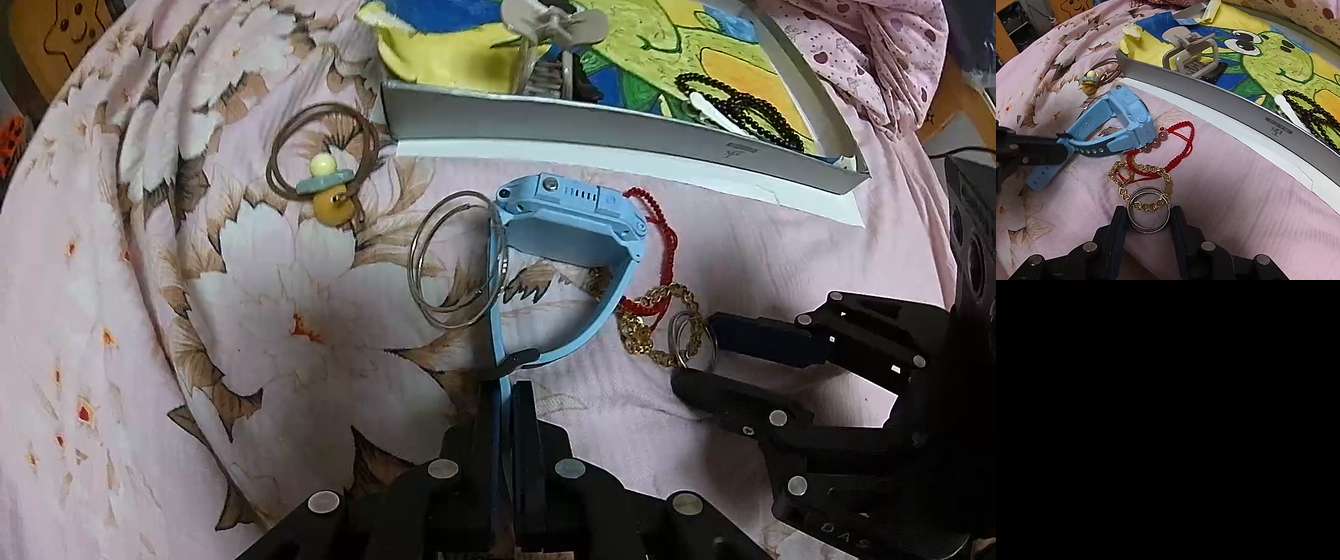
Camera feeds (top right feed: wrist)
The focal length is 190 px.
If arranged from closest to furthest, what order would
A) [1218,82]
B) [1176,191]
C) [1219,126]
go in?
[1176,191]
[1219,126]
[1218,82]

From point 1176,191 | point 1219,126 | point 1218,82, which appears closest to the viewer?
point 1176,191

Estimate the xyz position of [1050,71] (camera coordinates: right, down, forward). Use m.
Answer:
(-0.169, -0.109, 0.223)

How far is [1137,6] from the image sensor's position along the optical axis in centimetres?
37.0

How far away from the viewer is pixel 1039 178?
12.2 centimetres

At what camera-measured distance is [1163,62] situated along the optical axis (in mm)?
174

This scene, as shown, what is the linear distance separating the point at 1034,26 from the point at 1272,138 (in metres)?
2.07

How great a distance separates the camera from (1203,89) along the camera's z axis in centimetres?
14.9

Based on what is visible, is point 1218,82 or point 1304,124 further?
point 1218,82

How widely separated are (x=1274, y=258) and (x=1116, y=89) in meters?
0.17

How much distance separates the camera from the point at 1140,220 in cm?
11.2

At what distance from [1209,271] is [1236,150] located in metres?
0.10

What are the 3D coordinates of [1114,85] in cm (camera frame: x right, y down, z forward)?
(-6.0, -6.4, 20.3)

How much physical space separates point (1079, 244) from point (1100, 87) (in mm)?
170

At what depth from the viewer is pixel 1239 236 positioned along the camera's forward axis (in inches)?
3.95

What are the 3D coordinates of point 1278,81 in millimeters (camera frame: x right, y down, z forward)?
(127, -70, 178)

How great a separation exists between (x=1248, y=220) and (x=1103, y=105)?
5.67 inches

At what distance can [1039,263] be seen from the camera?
0.05 m

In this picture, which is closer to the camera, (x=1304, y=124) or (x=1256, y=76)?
(x=1304, y=124)

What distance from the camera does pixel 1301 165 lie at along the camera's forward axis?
0.12 metres

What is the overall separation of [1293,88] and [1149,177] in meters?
0.18

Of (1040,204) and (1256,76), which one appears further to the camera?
(1256,76)

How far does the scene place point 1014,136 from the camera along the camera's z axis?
0.11 metres
